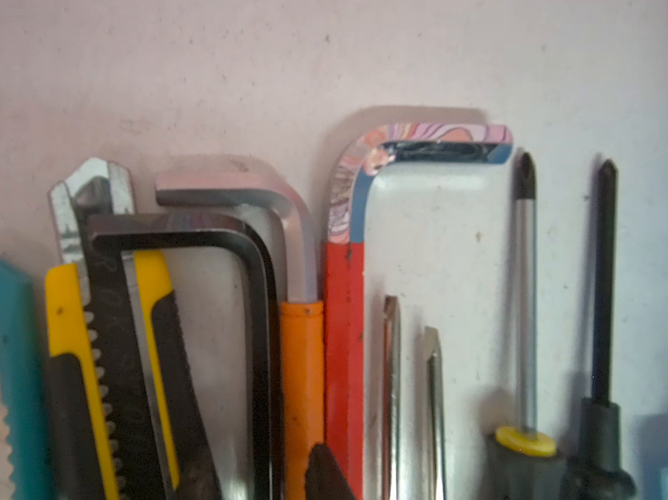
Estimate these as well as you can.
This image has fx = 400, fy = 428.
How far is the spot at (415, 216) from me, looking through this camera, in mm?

123 millimeters

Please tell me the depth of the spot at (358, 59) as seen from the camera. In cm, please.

11.5 centimeters

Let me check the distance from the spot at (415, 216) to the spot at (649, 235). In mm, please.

77 millimeters

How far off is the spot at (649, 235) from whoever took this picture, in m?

0.146 meters

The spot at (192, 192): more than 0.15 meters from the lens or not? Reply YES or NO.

NO

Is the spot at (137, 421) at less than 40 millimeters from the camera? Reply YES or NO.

NO

